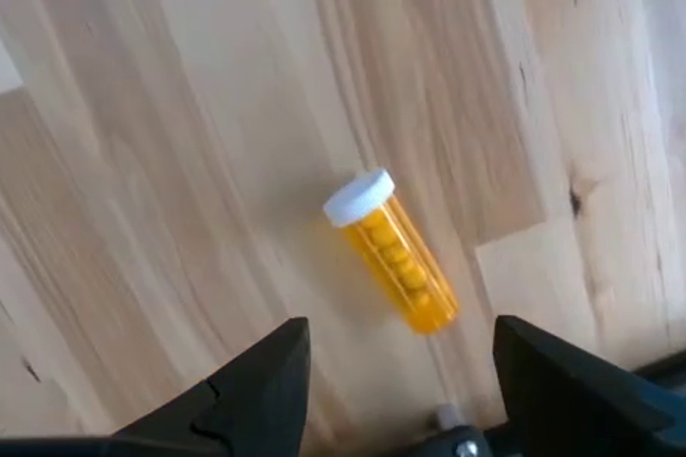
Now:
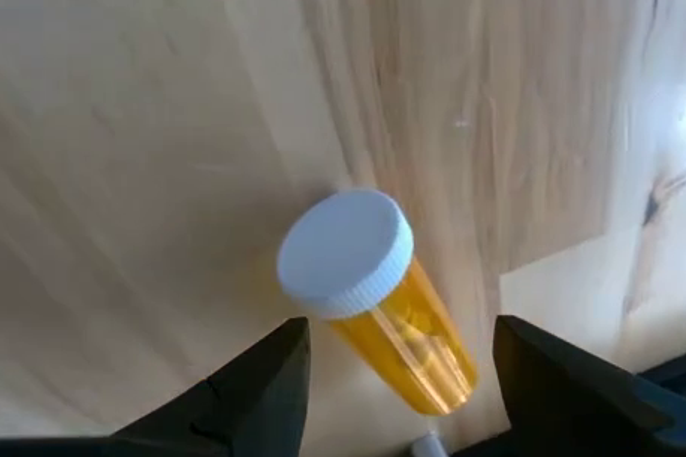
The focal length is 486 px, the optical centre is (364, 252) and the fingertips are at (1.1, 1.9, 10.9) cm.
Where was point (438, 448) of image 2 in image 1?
[454, 409]
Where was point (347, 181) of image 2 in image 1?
[362, 167]
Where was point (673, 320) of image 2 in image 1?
[643, 312]
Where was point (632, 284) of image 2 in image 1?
[587, 269]
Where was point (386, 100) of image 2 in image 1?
[375, 102]
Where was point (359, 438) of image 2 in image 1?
[389, 394]
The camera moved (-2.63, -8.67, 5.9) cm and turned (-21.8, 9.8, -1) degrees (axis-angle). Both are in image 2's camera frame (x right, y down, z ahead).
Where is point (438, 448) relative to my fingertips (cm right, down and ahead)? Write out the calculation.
In image 1: (454, 409)
Lens distortion: small
With the camera's turn undone = (454, 409) rotated by (21.8, -9.8, 1) degrees = (366, 218)
Shift in y = 218 - 448 = -230 px
Pixels from centre = 218 - 252 = -34 px
Depth = (focal length × move down - pixels from centre × move ahead) / shift = (486 × (-8.67) - (-34) × 5.9) / (-230) = (-4213.62 - (-200.6)) / (-230) = -4013.02 / (-230) = 17.4 cm
Right of the camera = (x - centre x) × depth / focal length = (438 - 364) × 17.4 / 486 = 2.6 cm
Down from the camera = (y - centre y) × depth / focal length = (448 - 252) × 17.4 / 486 = 7.0 cm
Offset = (right, down, depth) - fingertips = (2.6, 7.0, 17.4) - (1.1, 1.9, 10.9) = (1.5, 5.1, 6.5) cm
Between the fingers? no
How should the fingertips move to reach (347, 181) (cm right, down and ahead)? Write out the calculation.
In image 1: (362, 167)
Lens distortion: small
With the camera's turn undone = (362, 167) rotated by (21.8, -9.8, 1) degrees = (273, -53)
Shift in y = -53 - 181 = -234 px
Pixels from centre = -53 - 252 = -305 px
Depth = (focal length × move down - pixels from centre × move ahead) / shift = (486 × (-8.67) - (-305) × 5.9) / (-234) = (-4213.62 - (-1799.5)) / (-234) = -2414.12 / (-234) = 10.3 cm
Right of the camera = (x - centre x) × depth / focal length = (347 - 364) × 10.3 / 486 = -0.4 cm
Down from the camera = (y - centre y) × depth / focal length = (181 - 252) × 10.3 / 486 = -1.5 cm
Offset = (right, down, depth) - fingertips = (-0.4, -1.5, 10.3) - (1.1, 1.9, 10.9) = (-1.5, -3.4, -0.6) cm
Between the fingers? no
